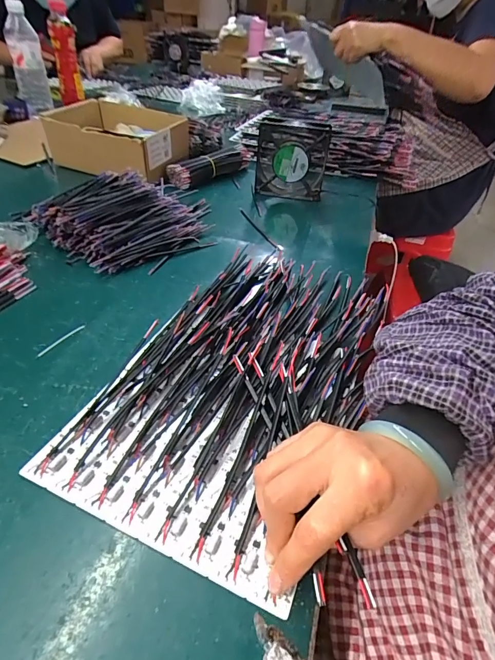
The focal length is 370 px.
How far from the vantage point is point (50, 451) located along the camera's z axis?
0.280m

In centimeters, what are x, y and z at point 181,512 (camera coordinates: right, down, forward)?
(-4.5, 12.4, 25.2)

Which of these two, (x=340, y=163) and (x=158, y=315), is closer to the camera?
(x=158, y=315)

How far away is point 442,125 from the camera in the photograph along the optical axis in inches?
41.67

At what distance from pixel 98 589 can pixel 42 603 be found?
3.0 centimetres

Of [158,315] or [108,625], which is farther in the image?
[158,315]

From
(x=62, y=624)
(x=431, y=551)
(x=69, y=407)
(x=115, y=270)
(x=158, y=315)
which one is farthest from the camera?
(x=115, y=270)

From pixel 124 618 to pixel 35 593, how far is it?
54 mm

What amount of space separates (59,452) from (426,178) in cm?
116.7

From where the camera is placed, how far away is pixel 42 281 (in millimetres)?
452

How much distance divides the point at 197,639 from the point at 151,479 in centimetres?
9.9

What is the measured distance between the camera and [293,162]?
646 mm

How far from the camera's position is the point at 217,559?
232 mm

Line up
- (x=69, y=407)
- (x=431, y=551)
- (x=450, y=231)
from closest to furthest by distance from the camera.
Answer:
1. (x=431, y=551)
2. (x=69, y=407)
3. (x=450, y=231)

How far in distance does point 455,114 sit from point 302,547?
122.1 cm

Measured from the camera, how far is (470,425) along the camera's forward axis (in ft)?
0.817

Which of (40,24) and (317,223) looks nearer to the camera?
(317,223)

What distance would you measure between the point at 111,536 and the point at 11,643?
6.6cm

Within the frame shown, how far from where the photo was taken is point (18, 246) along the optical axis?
1.675 ft

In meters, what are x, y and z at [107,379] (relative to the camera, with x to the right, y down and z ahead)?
(-0.129, 0.046, 0.342)

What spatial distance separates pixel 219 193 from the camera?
70.8 centimetres

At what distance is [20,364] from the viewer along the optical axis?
0.352 metres

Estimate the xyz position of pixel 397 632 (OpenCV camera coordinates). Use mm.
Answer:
(107, 215, 264)
